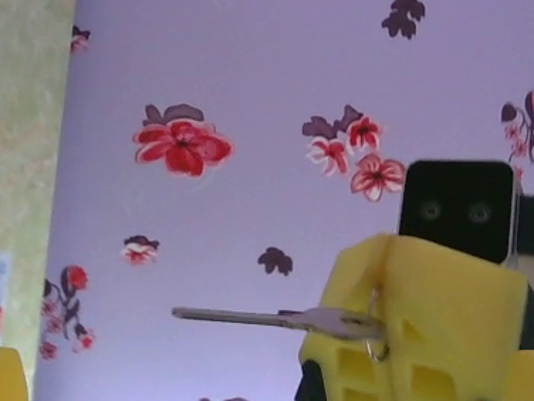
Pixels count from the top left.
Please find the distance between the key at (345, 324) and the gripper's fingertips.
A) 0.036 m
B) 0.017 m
A

